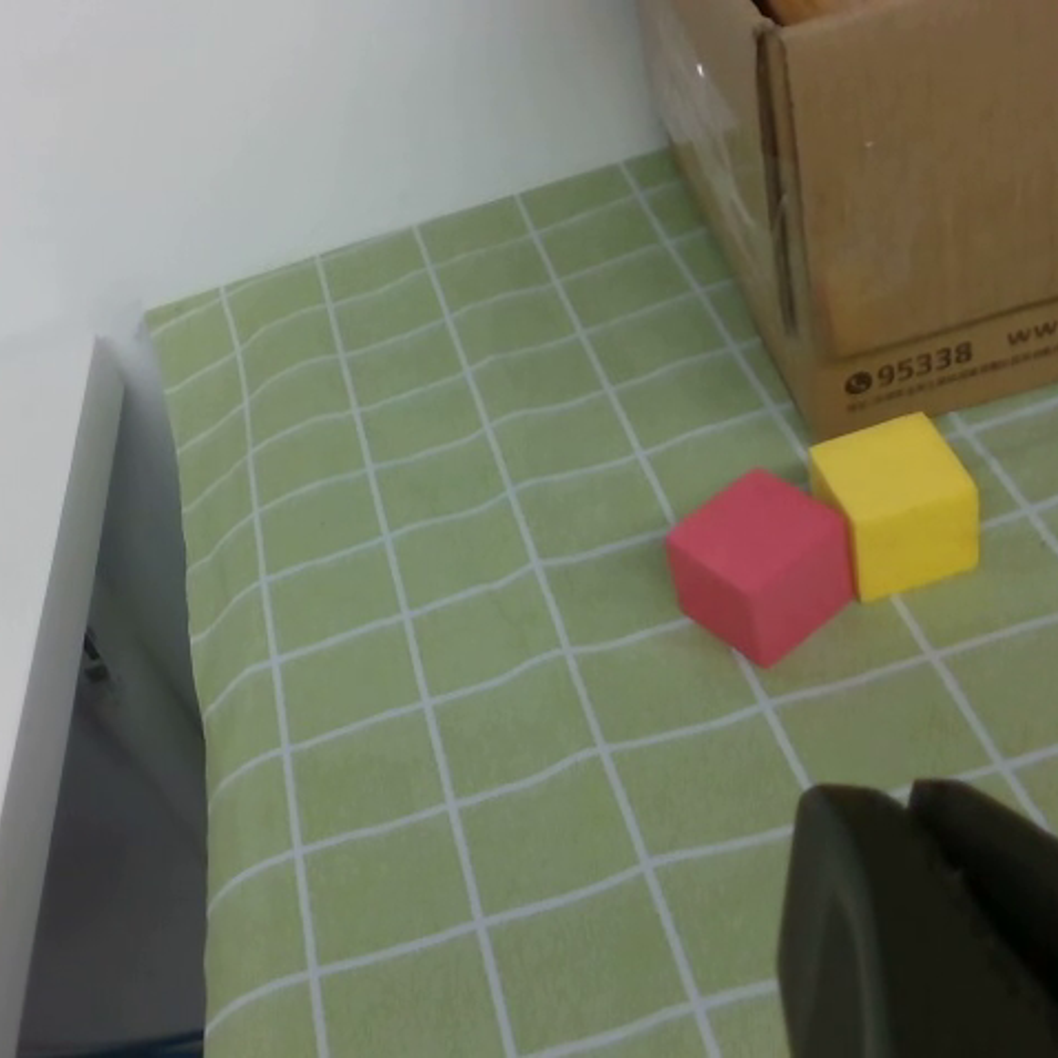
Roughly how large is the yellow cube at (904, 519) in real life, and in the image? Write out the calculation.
Real span ≈ 5.2 cm
Edge pixels: (875, 428), (925, 584)
Span in the image = √((925 - 875)² + (584 - 428)²) = 164 px
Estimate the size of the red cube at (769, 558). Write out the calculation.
Real span ≈ 5.8 cm
Edge pixels: (693, 619), (832, 510)
Span in the image = √((832 - 693)² + (619 - 510)²) = 177 px
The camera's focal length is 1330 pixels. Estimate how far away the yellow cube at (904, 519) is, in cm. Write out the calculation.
Distance from the camera = focal length · real span / span in the image = 1330 · 5.2 / 164 = 42.2 cm
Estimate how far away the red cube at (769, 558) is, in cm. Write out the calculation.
Distance from the camera = focal length · real span / span in the image = 1330 · 5.8 / 177 = 43.6 cm
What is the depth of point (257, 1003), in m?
0.400
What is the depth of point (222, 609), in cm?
54.6
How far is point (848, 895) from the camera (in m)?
0.093
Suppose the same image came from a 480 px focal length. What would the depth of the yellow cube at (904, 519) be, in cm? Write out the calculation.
Distance from the camera = focal length · real span / span in the image = 480 · 5.2 / 164 = 15.2 cm
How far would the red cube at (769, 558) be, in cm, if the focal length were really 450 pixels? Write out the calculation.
Distance from the camera = focal length · real span / span in the image = 450 · 5.8 / 177 = 14.7 cm
